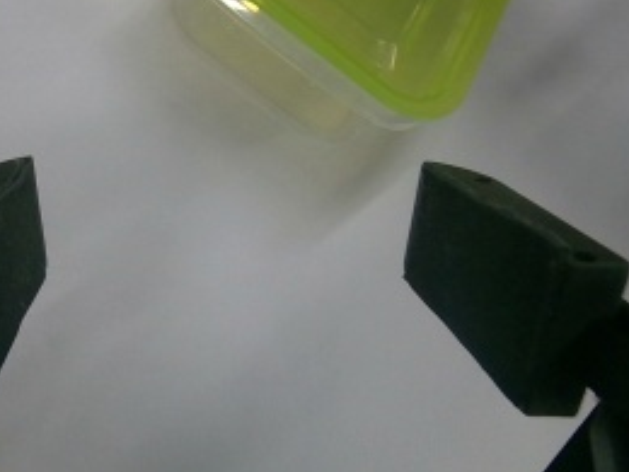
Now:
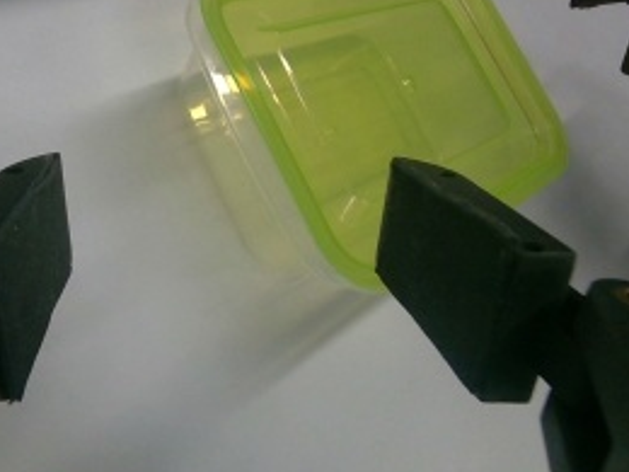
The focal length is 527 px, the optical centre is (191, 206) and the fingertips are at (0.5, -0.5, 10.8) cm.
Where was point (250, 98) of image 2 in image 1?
out of view
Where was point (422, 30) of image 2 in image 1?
out of view
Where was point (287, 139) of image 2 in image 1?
[295, 10]
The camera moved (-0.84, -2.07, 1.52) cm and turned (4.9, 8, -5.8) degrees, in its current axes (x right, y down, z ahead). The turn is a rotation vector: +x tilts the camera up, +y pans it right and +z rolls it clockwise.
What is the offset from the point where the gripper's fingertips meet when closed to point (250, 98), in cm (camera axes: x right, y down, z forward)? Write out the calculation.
Same point in image 1: out of view, so can't triangulate
Estimated depth: about 15.0 cm
Right of the camera = (x - centre x) * depth / focal length = (250 - 191) * 15.0 / 527 = 1.7 cm
Down from the camera = (y - centre y) * depth / focal length = (98 - 206) * 15.0 / 527 = -3.1 cm
From the fingertips = (right, down, depth) - fingertips = (1.7, -3.1, 15.0) - (0.5, -0.5, 10.8) = (1.2, -2.6, 4.2) cm
Would closing now pinch that exact spot? no
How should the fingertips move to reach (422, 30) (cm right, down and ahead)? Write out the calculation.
Same point in image 1: out of view, so can't triangulate
Estimated depth: about 22.8 cm
Right of the camera = (x - centre x) * depth / focal length = (422 - 191) * 22.8 / 527 = 10.0 cm
Down from the camera = (y - centre y) * depth / focal length = (30 - 206) * 22.8 / 527 = -7.6 cm
From the fingertips = (right, down, depth) - fingertips = (10.0, -7.6, 22.8) - (0.5, -0.5, 10.8) = (9.5, -7.1, 12.0) cm
Would closing now pinch that exact spot? no
